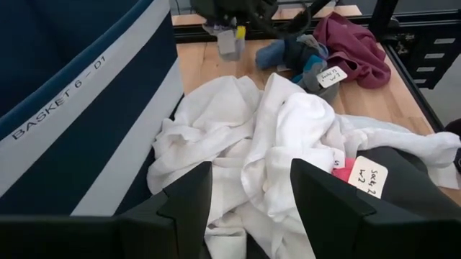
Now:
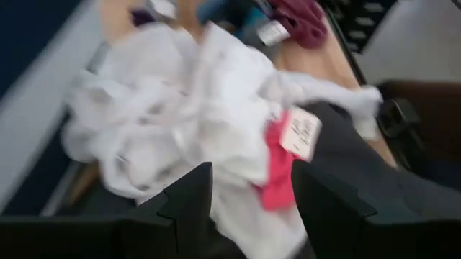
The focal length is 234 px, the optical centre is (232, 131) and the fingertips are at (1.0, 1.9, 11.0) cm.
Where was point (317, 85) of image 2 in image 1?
[382, 132]
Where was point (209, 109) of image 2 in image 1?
[272, 155]
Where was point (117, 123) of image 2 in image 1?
[191, 164]
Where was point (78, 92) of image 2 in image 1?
[160, 136]
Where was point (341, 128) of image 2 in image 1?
[413, 178]
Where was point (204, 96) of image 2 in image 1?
[268, 142]
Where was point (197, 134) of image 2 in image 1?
[262, 178]
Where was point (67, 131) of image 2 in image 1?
[150, 170]
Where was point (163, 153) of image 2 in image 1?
[230, 195]
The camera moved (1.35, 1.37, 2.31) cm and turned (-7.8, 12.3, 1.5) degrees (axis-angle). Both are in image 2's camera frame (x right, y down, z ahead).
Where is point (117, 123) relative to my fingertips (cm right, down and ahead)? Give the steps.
Match in image 1: (191, 164)
Lens distortion: small
Without the rotation = (191, 164) rotated by (7.8, -12.3, -1.5) degrees = (138, 135)
Disparity in x = 138 − 117 = 21 px
Pixels from centre = 138 − 232 = -94 px
Depth = (focal length × move right − pixels from centre × move ahead) / disparity = (234 × 1.35 − (-94) × 2.31) / 21 = (315.9 − (-217.14)) / 21 = 533.04 / 21 = 25.4 cm
Right of the camera = (x − centre x) × depth / focal length = (117 − 232) × 25.4 / 234 = -12.5 cm
Down from the camera = (y − centre y) × depth / focal length = (123 − 131) × 25.4 / 234 = -0.9 cm
From the fingertips = (right, down, depth) − fingertips = (-12.5, -0.9, 25.4) − (1.0, 1.9, 11.0) = (-13.5, -2.8, 14.4) cm
Is that point where the fingertips would close? no
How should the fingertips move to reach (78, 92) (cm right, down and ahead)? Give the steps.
Match in image 1: (160, 136)
Lens distortion: small, but the point shifts too little to triangulate reliably
Estimated depth ≈ 26.5 cm
Right of the camera ≈ -17.7 cm
Down from the camera ≈ -4.5 cm
From the fingertips = (right, down, depth) − fingertips = (-17.7, -4.5, 26.5) − (1.0, 1.9, 11.0) = (-18.7, -6.4, 15.5) cm
Is that point where the fingertips would close? no
